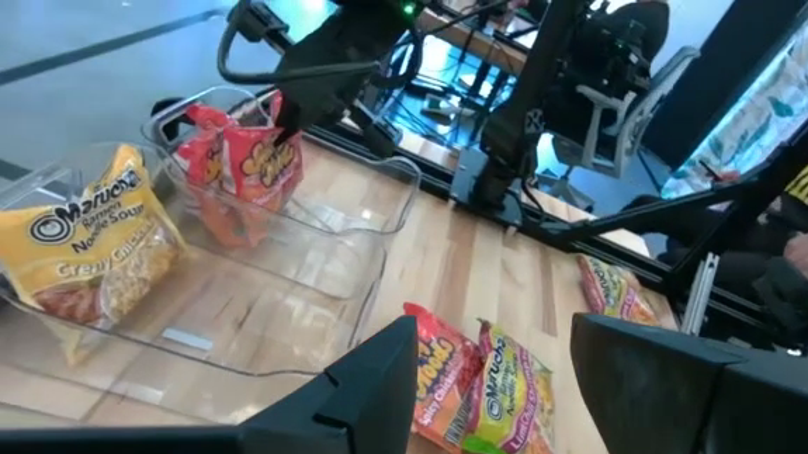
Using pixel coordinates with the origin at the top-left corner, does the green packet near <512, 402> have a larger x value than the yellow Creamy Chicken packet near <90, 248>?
yes
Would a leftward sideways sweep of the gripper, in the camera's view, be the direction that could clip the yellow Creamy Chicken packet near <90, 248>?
yes
